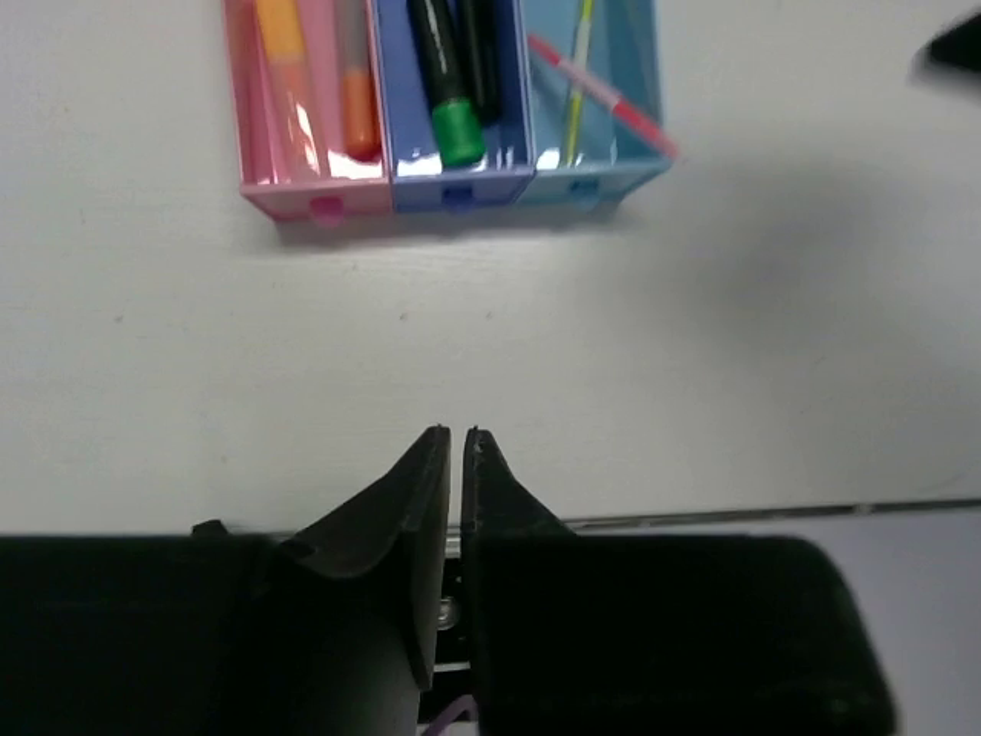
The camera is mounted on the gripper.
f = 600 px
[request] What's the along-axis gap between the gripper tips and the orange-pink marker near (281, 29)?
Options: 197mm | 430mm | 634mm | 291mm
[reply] 291mm
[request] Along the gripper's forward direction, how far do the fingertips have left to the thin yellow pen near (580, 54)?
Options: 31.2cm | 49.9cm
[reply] 31.2cm
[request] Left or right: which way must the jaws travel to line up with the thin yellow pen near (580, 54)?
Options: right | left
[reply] right
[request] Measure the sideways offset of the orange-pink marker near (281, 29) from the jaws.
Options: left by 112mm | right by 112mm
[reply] left by 112mm
